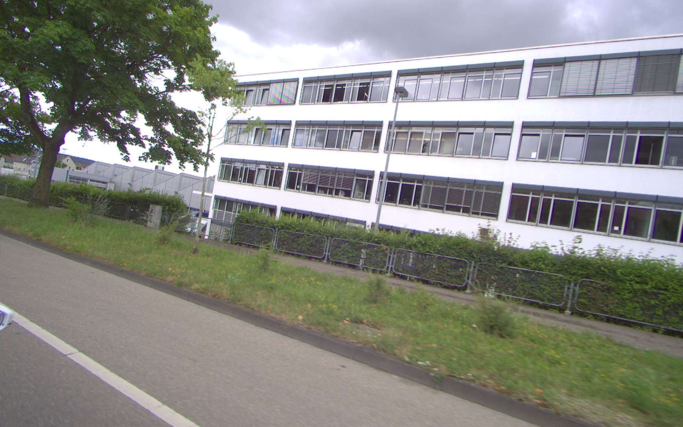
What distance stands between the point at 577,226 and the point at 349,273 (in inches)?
825

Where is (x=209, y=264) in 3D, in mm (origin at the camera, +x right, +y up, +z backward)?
(-2987, -884, -7868)

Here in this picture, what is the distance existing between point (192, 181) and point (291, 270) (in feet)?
238

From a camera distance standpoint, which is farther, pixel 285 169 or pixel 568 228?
pixel 285 169

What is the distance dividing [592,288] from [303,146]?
981 inches

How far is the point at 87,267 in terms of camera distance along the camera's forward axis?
7.12 m

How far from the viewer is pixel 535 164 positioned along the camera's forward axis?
824 inches

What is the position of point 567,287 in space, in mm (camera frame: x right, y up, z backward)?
(5786, -1597, -9045)

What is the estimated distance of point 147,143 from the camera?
585 inches

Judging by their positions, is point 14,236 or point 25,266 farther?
point 14,236

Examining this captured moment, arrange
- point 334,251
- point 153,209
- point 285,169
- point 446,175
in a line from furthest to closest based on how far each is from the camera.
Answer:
point 285,169
point 446,175
point 153,209
point 334,251

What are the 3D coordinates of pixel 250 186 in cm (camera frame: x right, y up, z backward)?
(-869, 333, -3308)

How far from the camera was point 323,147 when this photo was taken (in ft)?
95.4

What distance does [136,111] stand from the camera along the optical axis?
12807 mm

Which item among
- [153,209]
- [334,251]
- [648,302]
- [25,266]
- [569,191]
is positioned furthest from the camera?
[569,191]

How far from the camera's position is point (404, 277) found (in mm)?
11584

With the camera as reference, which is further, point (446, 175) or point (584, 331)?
point (446, 175)

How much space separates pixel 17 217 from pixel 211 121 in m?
8.79

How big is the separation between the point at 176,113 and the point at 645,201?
23.1 meters

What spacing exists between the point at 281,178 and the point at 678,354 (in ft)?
91.6

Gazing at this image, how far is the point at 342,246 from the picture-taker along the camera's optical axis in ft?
41.0

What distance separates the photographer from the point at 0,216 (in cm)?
1186

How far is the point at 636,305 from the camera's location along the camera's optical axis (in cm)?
830
